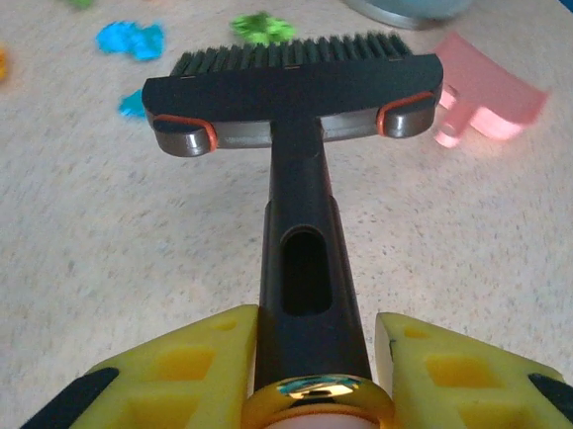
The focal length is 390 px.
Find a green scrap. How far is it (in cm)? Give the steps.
Location: (262, 27)
Endpoints: (231, 28), (294, 28)
Size in the image = 294 − 231 = 63 px
Actual size ≈ 6.8 cm
Depth = focal length × actual size ÷ size in the image = 390 × 6.8 ÷ 63 = 42.1 cm
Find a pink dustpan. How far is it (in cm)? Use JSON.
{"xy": [485, 103], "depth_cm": 40.0}
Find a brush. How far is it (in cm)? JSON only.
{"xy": [292, 93], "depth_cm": 15.9}
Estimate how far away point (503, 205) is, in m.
0.385
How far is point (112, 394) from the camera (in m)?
0.058
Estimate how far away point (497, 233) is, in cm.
36.9
